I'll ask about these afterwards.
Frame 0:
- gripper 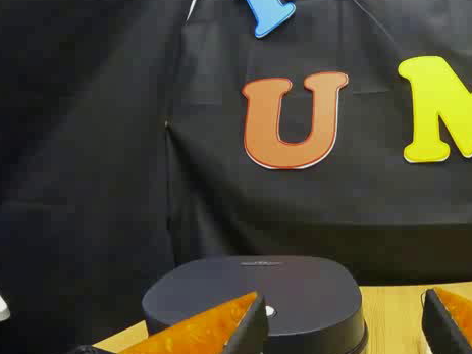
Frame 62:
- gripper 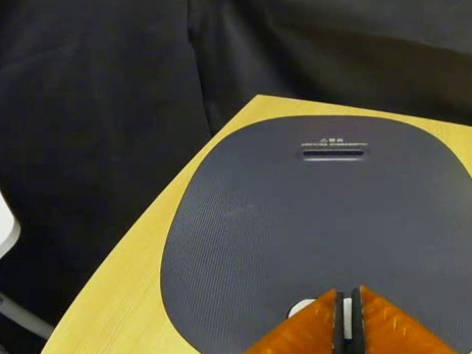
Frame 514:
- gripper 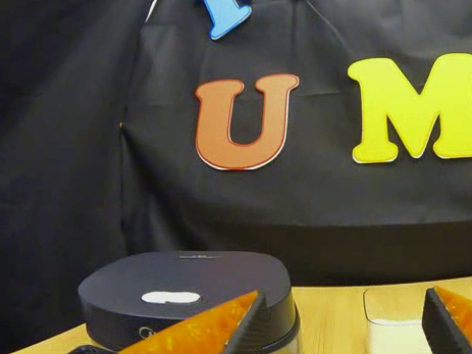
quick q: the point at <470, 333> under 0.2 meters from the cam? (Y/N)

Y

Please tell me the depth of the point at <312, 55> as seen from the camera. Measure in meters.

about 0.806 meters

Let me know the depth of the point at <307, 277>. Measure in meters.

about 0.770 meters

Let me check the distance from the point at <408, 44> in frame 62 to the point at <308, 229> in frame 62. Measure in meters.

about 0.520 meters

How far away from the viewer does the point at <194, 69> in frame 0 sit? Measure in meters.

about 1.042 meters

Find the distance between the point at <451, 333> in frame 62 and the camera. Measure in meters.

about 0.105 meters

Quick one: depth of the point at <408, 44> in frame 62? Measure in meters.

about 0.490 meters

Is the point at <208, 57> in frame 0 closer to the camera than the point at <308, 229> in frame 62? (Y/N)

N

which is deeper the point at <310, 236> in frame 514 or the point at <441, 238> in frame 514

the point at <310, 236> in frame 514

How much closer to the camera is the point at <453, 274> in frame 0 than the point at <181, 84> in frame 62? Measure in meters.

0.233 meters

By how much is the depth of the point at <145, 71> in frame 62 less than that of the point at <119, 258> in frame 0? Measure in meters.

0.143 meters

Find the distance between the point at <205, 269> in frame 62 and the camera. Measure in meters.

about 0.166 meters

